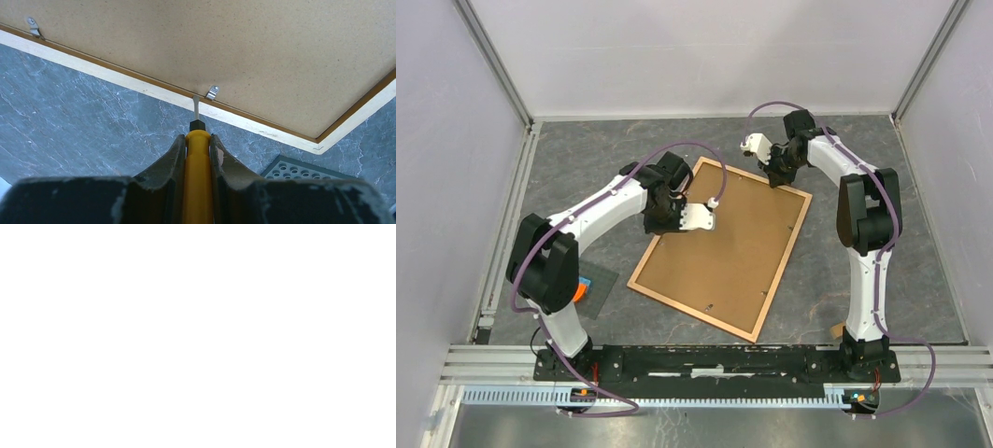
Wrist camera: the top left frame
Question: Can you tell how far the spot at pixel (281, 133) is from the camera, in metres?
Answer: Around 0.212 metres.

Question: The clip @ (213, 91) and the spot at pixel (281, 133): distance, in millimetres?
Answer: My estimate is 85 millimetres.

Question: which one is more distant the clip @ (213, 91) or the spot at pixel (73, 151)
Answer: The spot at pixel (73, 151) is farther.

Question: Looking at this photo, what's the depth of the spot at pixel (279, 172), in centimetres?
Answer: Somewhere near 26.7 centimetres.

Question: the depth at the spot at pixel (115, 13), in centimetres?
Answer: Close to 16.2 centimetres.

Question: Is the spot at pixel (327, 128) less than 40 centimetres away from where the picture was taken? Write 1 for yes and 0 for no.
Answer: 1

